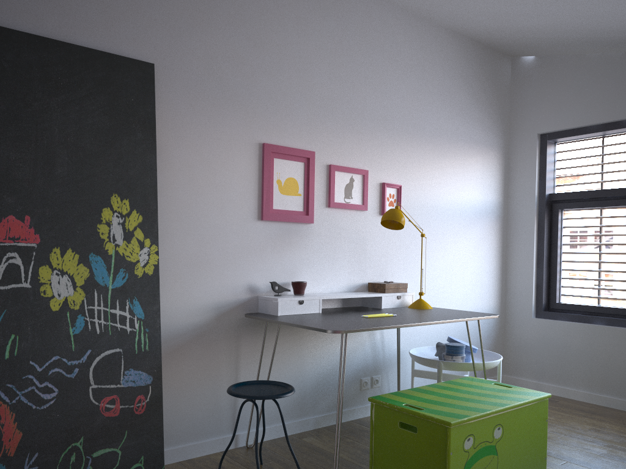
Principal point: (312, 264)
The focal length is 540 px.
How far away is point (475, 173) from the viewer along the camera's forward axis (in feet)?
14.4

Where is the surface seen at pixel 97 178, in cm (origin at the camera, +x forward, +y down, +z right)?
(244, -39, -97)

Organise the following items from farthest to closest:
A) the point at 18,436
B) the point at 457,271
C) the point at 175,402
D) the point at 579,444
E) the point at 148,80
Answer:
the point at 457,271 → the point at 579,444 → the point at 175,402 → the point at 148,80 → the point at 18,436

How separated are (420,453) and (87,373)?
1486 millimetres

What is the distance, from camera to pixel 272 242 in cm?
316

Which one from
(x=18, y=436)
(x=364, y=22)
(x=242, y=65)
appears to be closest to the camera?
(x=18, y=436)

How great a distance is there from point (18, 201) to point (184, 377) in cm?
118

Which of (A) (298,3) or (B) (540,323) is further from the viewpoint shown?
(B) (540,323)

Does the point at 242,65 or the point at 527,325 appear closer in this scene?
the point at 242,65

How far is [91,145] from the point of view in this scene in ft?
7.99

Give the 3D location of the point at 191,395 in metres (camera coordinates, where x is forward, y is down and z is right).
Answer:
(2.86, 0.69, -0.64)

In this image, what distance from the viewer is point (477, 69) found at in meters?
4.36

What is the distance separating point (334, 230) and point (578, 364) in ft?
7.52

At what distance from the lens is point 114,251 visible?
8.09 feet

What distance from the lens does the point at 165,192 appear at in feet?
8.99

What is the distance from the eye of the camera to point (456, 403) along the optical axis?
2480 millimetres

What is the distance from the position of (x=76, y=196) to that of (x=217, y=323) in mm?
991

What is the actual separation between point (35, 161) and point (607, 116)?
12.7 ft

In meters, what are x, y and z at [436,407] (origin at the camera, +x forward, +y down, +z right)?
(2.41, 0.64, 0.55)

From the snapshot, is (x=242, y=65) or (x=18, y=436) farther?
(x=242, y=65)

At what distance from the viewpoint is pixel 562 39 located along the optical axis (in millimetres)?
3887

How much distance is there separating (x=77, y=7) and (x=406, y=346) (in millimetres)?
2870

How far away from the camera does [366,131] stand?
3605 mm
